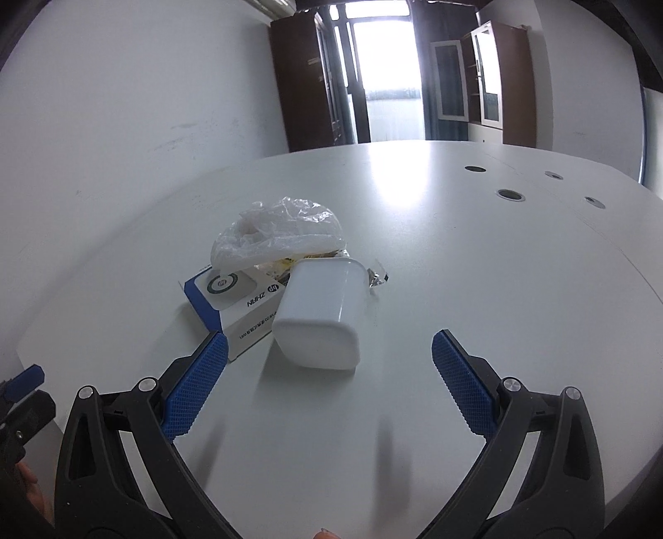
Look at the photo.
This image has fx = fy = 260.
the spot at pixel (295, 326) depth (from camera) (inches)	6
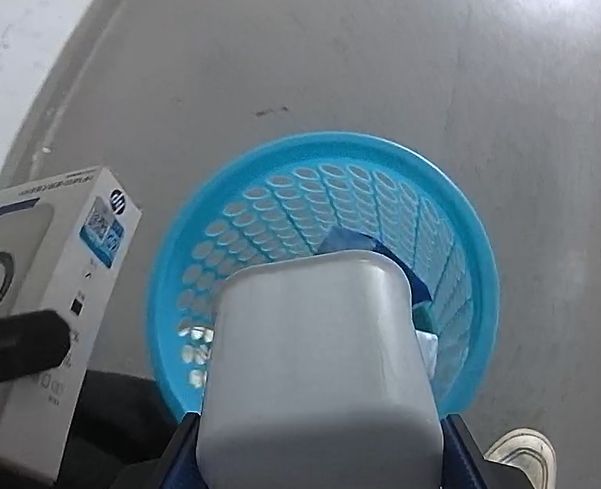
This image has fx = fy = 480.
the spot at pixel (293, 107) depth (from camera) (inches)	27
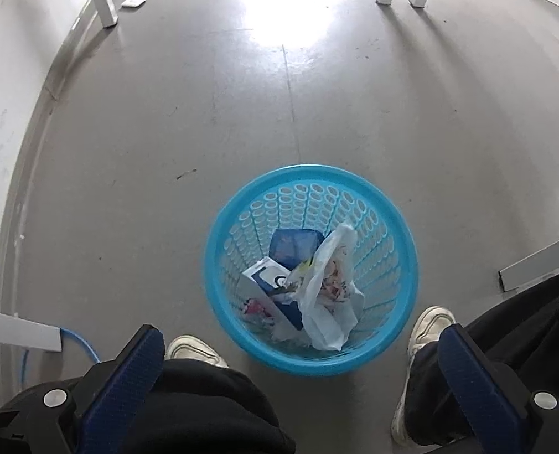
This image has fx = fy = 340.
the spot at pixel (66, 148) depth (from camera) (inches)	29
